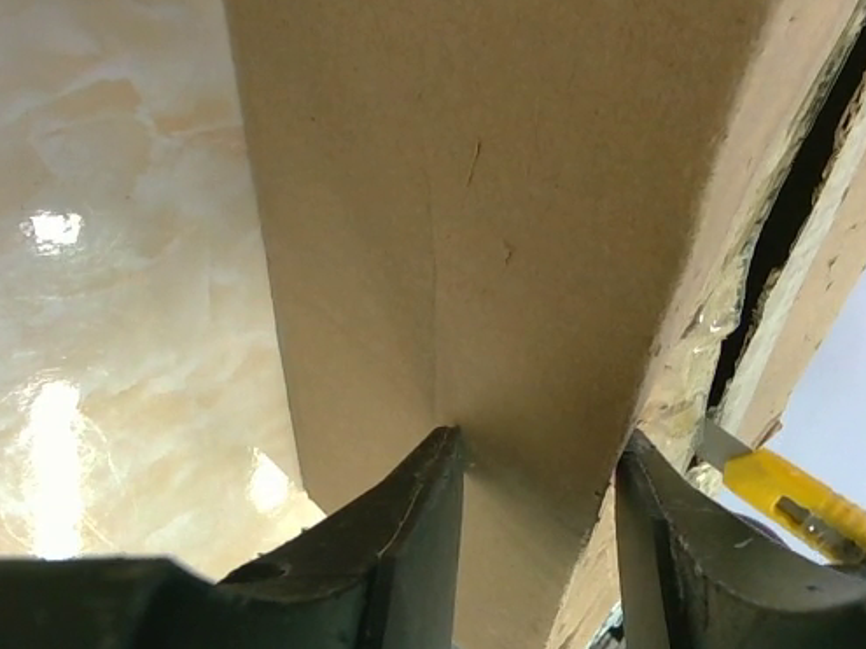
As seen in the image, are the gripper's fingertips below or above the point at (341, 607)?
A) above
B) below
A) above
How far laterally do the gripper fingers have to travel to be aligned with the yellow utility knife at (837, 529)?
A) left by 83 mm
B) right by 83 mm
B) right by 83 mm
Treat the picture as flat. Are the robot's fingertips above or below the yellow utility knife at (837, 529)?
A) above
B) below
A) above
